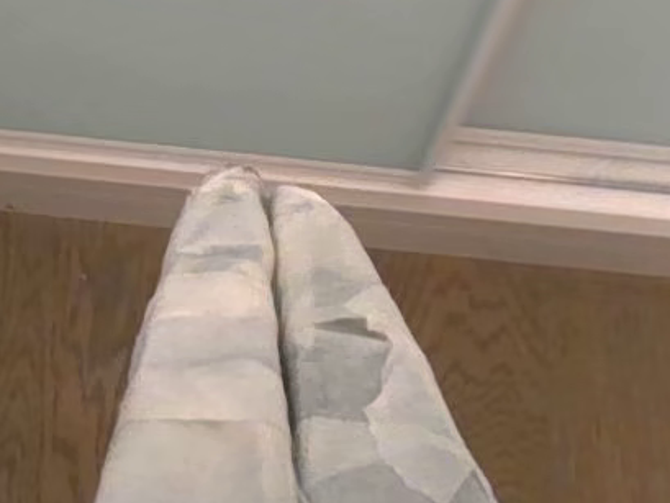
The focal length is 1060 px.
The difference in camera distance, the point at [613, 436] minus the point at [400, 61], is 14 cm.
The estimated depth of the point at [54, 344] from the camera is 71 cm.
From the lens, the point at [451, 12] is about 59 cm away.
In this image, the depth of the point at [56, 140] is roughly 69 cm.
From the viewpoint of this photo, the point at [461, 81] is 64 cm away.
